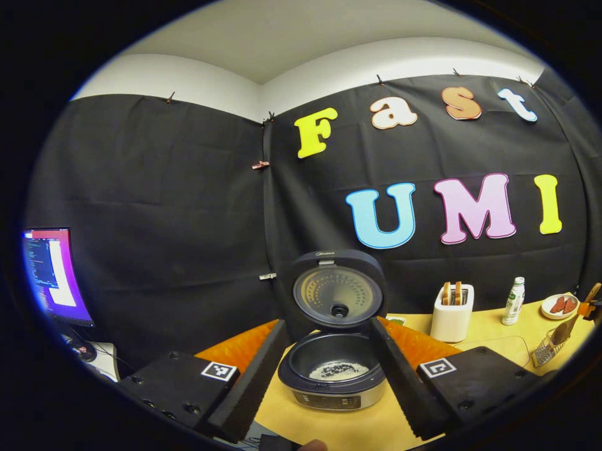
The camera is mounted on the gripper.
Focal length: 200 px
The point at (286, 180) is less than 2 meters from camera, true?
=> Yes.
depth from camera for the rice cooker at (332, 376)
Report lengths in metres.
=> 0.375 meters.
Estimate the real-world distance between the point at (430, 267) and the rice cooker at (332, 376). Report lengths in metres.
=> 0.639 meters.
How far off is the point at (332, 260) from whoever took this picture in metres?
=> 0.394 meters.
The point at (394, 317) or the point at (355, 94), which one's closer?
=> The point at (394, 317).
